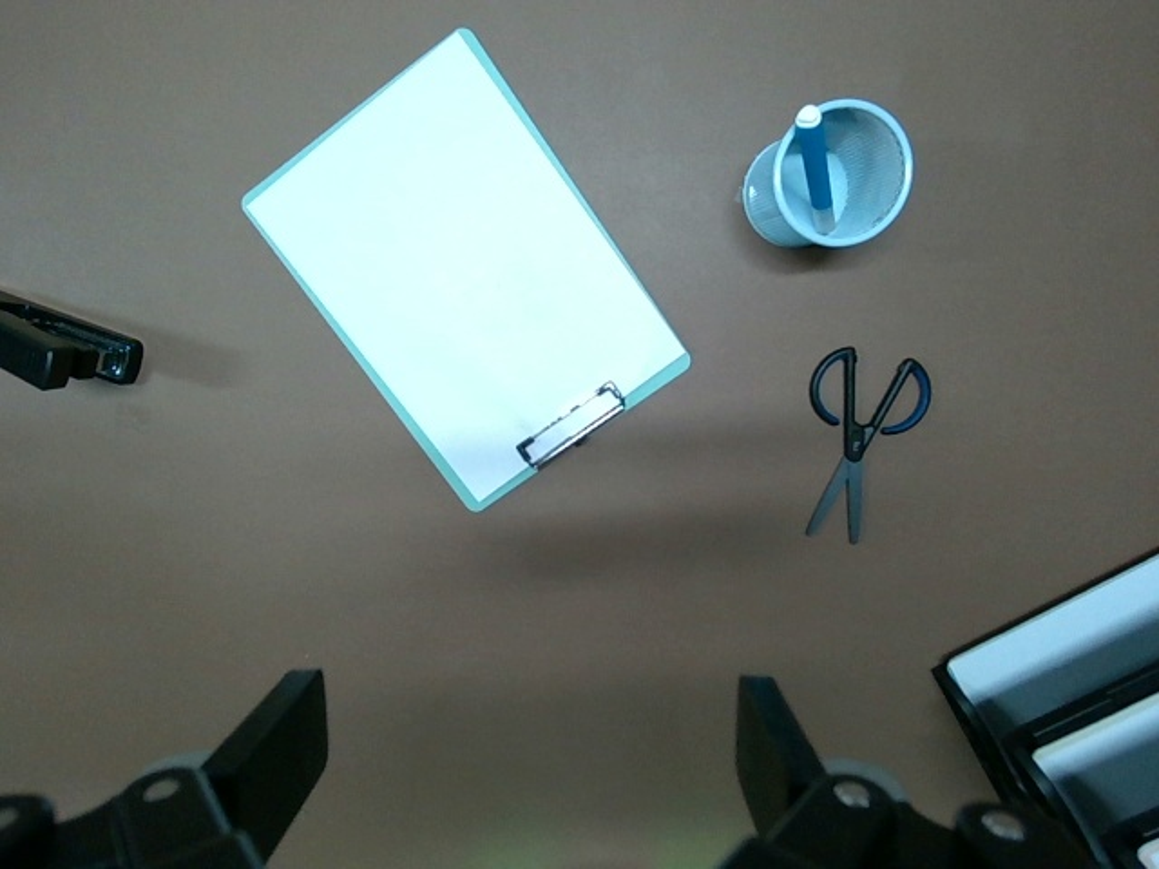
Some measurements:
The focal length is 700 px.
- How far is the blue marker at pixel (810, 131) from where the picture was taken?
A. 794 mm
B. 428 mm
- B.
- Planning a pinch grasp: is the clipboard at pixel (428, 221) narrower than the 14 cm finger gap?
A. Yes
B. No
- B.
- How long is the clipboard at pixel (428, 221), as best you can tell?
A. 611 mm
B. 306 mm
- B.
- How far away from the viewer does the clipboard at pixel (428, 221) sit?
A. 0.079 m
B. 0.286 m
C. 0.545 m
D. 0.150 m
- C.
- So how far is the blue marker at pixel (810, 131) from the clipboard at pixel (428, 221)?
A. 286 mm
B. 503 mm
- A.
